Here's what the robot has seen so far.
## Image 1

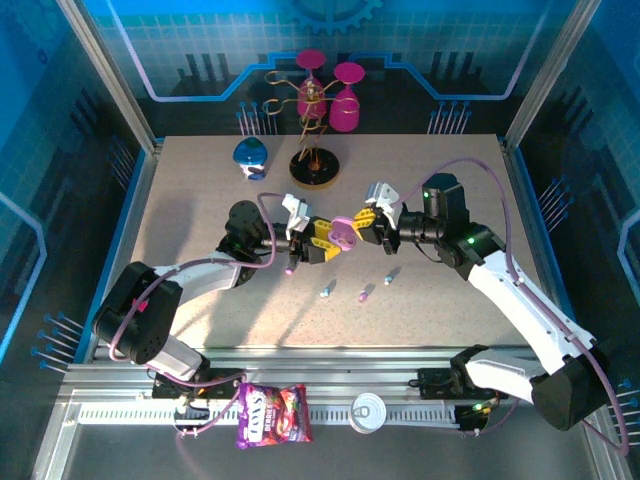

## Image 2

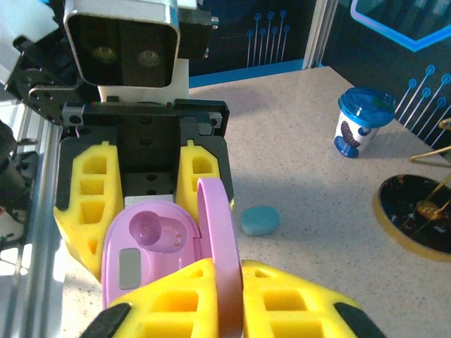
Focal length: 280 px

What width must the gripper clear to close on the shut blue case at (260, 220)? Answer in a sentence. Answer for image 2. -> The span of the shut blue case at (260, 220) from edge to edge is 59 millimeters.
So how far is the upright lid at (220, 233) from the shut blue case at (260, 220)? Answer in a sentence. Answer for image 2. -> The straight-line distance between the upright lid at (220, 233) and the shut blue case at (260, 220) is 331 millimeters.
